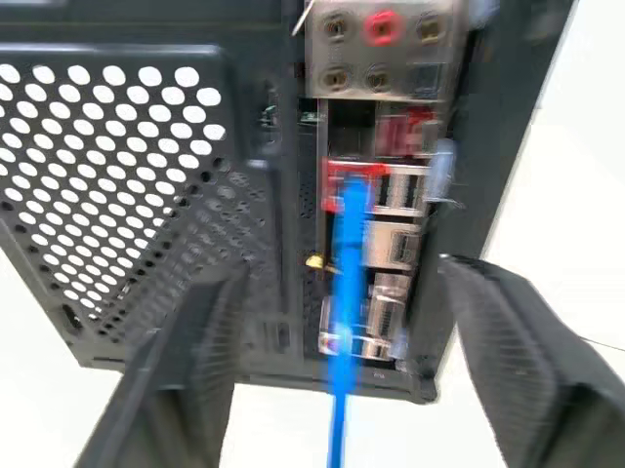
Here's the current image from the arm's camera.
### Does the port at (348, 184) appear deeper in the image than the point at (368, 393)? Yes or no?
No

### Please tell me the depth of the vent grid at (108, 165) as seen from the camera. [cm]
Depth: 13.2 cm.

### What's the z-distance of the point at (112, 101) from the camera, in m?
It's 0.117 m away.

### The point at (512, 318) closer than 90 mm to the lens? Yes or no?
Yes

